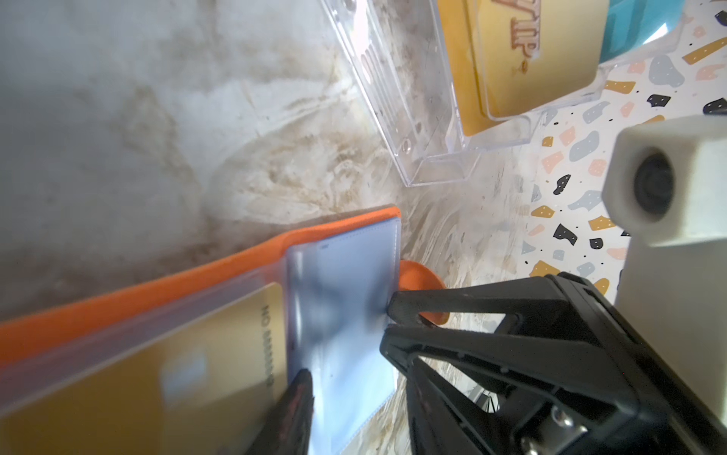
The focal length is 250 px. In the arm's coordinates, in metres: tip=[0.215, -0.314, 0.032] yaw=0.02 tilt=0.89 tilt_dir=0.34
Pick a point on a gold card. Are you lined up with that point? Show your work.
Gold card: pixel (187, 395)
Where the gripper would land, going straight down: (326, 367)
Error right in the picture ≈ -0.048 m
Error up in the picture ≈ 0.026 m (measured parallel to the ground, though from here the point appears below the landing spot)
Picture right, in the arm's axes = (cos(yaw), sin(yaw)) = (cos(0.02), sin(0.02)) = (1.000, 0.020)
Picture up, in the arm's axes = (-sin(yaw), cos(yaw)) = (-0.020, 1.000)
Move = error right · picture right + error up · picture up = -0.048 · (1.000, 0.020) + 0.026 · (-0.020, 1.000) = (-0.049, 0.025) m
Target = tip + move = (0.215, -0.314) + (-0.049, 0.025) = (0.166, -0.289) m
Length of the move = √((-0.049)² + 0.025²) = 0.055 m
Lined up (within 0.02 m)? 0.055 ≥ 0.02, so no
